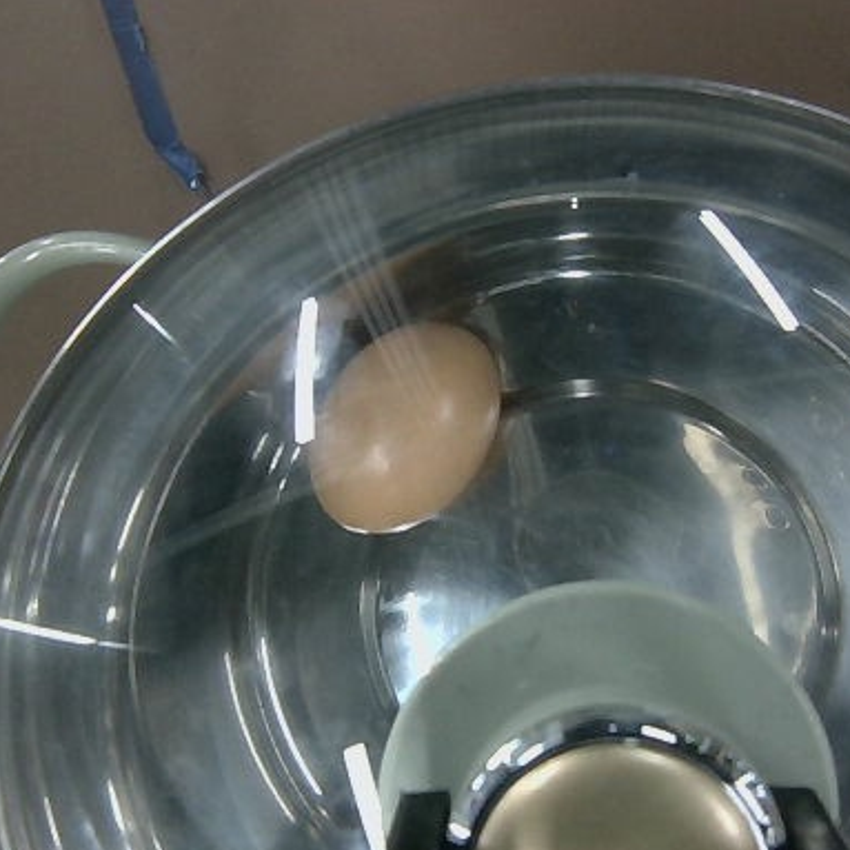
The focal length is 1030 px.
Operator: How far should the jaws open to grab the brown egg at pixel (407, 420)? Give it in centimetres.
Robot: Roughly 4.2 centimetres.
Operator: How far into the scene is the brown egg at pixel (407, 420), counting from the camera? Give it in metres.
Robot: Roughly 0.251 metres.
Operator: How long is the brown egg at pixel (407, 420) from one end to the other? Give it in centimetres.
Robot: Roughly 5.9 centimetres.
